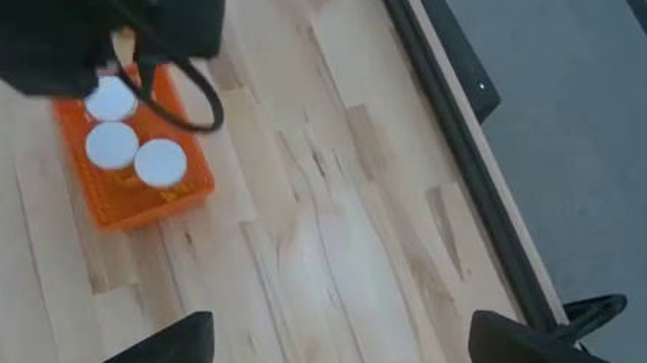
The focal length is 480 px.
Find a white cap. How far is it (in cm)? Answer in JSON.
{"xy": [113, 137], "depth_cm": 42.4}
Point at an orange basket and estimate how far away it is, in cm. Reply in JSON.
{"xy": [129, 203], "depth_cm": 47.7}
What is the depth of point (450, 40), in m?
0.852
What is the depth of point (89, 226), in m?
0.471
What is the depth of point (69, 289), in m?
0.454
